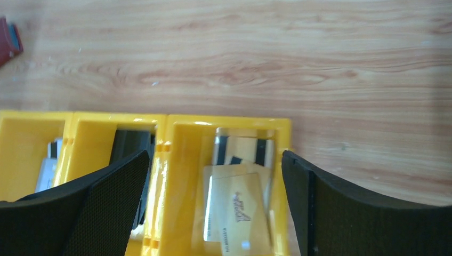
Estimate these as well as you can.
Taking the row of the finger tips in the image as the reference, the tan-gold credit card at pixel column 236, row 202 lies below it.
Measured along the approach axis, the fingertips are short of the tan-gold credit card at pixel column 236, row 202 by 2.3 centimeters.
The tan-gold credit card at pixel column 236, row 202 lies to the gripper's right.
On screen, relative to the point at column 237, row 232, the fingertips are higher.
